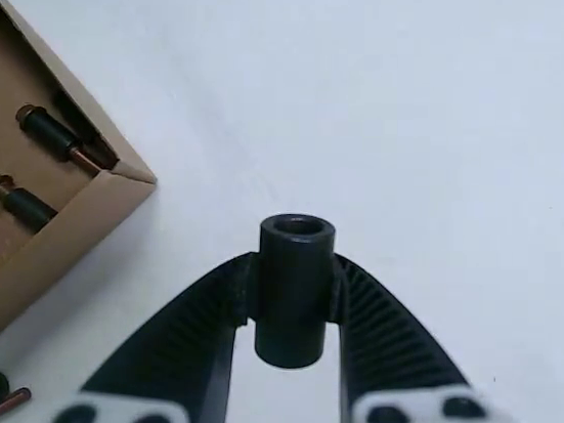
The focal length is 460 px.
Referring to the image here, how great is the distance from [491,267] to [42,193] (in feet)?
0.99

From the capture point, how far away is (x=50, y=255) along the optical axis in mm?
287

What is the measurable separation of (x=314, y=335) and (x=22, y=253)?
7.78 inches

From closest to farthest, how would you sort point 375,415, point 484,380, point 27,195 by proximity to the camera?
point 375,415 → point 484,380 → point 27,195

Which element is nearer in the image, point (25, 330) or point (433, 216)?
point (433, 216)

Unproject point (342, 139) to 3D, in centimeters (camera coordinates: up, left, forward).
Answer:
(4.7, -4.0, 30.0)

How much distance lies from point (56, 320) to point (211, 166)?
14.9 cm

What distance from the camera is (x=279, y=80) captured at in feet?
1.01

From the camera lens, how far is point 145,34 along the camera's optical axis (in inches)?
12.80

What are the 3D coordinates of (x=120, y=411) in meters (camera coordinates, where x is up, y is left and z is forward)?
(-0.032, 0.026, 0.077)

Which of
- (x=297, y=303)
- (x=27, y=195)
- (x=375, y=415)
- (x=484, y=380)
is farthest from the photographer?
(x=27, y=195)

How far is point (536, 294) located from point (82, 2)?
0.36 meters

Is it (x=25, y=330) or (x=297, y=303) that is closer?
(x=297, y=303)

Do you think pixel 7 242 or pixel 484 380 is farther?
pixel 7 242

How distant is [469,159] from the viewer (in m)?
0.29

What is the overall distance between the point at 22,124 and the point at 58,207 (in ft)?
0.20

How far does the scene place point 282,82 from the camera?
308 mm

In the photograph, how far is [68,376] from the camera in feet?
1.06

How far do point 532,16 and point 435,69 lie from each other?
69 mm

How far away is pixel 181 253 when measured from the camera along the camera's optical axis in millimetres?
315

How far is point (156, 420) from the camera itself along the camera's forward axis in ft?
0.24

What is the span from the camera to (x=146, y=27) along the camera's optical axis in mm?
325

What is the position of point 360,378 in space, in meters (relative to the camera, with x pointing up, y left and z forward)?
(-0.031, -0.015, 0.087)
